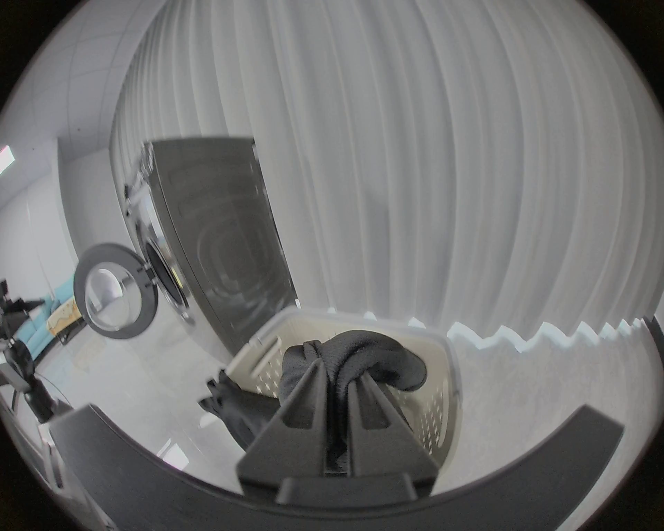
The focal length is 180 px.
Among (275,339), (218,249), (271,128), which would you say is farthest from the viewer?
(271,128)

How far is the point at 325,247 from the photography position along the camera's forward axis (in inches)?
25.92

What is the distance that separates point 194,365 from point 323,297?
0.77 m

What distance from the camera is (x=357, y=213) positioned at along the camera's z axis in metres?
0.62

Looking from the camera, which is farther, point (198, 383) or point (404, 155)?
point (198, 383)

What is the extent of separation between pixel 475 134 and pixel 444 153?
10.2cm

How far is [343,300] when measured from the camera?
2.546 ft

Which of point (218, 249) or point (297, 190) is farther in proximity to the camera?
point (297, 190)

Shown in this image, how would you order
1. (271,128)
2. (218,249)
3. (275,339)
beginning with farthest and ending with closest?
(271,128) → (218,249) → (275,339)

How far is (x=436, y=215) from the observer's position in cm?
47.5

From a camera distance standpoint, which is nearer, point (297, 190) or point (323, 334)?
point (323, 334)

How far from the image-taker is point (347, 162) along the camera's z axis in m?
0.54

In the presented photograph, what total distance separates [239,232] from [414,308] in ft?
2.29

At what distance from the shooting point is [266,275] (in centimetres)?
67.4

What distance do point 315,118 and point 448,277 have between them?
0.65 m

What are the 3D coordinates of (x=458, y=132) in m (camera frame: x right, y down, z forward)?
(0.311, -0.326, 0.323)

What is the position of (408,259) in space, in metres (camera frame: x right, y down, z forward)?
(0.246, -0.019, 0.558)

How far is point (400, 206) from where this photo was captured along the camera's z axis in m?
0.49

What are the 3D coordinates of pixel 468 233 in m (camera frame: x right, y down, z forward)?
(0.386, -0.089, 0.432)

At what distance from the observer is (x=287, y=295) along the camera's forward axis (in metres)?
0.80

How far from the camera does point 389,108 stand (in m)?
0.36

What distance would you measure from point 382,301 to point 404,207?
0.39 m

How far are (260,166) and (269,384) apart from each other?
0.71 m
